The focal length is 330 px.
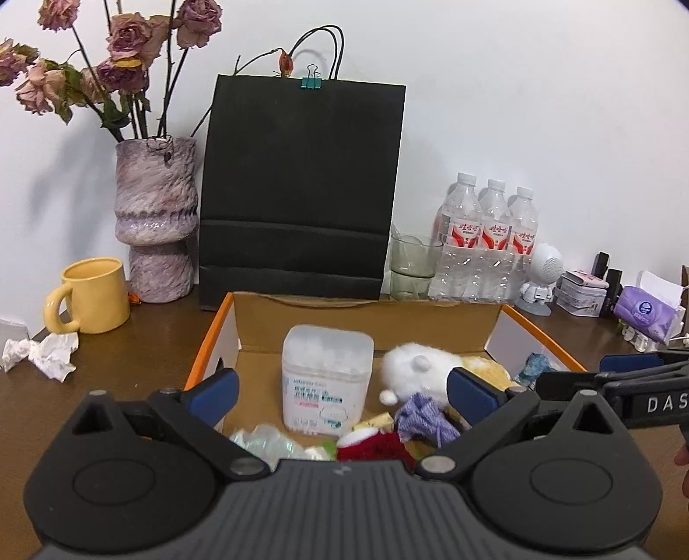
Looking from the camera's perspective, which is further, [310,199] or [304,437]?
[310,199]

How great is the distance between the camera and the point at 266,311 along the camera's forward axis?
13.34 inches

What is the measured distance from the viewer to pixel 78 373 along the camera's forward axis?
25.7 centimetres

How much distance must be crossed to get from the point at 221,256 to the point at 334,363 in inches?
10.57

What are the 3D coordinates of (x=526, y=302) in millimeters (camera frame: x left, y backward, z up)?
(-361, -577, -41)

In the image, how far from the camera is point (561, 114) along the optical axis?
49.7 centimetres

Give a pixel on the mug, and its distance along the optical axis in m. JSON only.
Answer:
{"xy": [95, 294], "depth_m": 0.319}

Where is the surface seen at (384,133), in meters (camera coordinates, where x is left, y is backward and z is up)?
(-0.051, -0.385, 0.186)

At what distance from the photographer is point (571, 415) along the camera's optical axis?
6.7 cm

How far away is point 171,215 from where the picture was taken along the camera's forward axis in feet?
1.31

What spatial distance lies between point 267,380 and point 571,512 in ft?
1.00

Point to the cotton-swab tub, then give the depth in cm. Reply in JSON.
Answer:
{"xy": [326, 381], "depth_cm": 22.4}

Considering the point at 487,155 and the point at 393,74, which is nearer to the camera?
the point at 393,74

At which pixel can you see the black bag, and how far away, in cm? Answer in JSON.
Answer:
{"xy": [302, 190], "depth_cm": 40.6}

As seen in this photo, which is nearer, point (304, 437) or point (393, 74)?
point (304, 437)

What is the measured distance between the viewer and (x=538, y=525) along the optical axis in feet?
0.12

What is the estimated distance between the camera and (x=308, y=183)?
0.40 meters

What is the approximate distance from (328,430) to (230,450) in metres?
0.20

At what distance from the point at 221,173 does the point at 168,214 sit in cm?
9.3

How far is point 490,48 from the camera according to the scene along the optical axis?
0.45 meters
